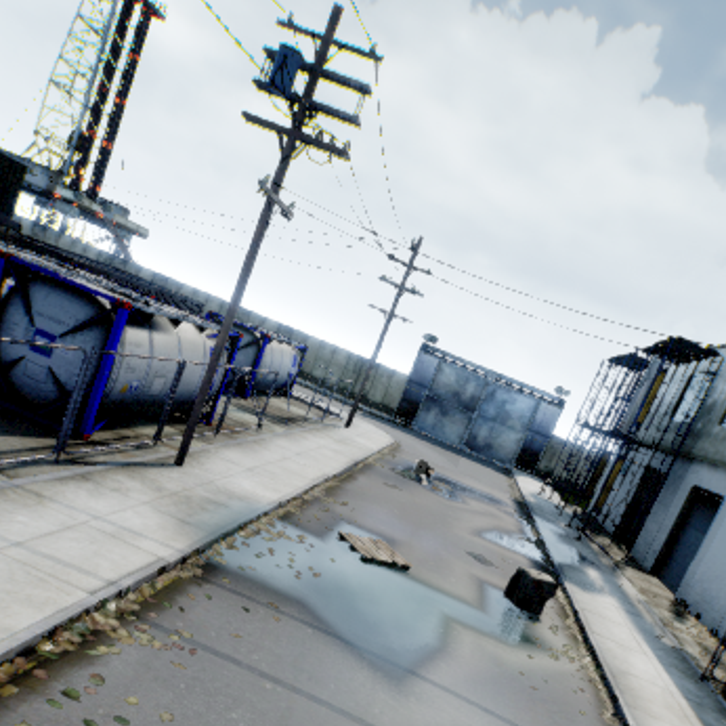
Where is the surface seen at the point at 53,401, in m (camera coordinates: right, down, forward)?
(-6.57, 0.93, 14.46)

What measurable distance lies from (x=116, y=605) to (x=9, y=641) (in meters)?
1.84

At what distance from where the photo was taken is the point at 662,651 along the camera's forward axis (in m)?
15.0

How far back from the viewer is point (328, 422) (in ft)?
109

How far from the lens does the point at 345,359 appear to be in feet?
174

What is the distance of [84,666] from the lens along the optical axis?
666 centimetres

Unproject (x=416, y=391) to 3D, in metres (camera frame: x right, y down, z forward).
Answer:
(4.10, 2.53, 51.69)

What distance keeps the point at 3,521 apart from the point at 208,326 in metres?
10.2

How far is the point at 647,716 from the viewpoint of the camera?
34.6ft

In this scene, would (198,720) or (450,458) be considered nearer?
(198,720)

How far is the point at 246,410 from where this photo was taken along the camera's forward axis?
27.0m

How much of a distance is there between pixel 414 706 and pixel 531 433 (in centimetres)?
4347

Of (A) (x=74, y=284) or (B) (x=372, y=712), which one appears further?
(A) (x=74, y=284)

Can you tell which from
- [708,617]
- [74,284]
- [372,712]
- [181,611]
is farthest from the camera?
[708,617]

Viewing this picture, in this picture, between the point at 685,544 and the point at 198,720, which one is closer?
the point at 198,720

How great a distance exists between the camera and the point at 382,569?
13.8m

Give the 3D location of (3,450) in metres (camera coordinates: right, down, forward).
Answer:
(-6.28, 1.60, 11.74)

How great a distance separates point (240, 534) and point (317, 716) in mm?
5590

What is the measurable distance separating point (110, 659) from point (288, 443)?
16.2m

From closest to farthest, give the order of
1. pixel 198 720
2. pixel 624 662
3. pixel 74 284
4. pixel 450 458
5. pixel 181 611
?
pixel 198 720 < pixel 181 611 < pixel 624 662 < pixel 74 284 < pixel 450 458

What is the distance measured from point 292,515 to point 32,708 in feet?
31.8

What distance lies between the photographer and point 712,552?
21.1m

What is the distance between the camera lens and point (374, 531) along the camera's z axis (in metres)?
16.6
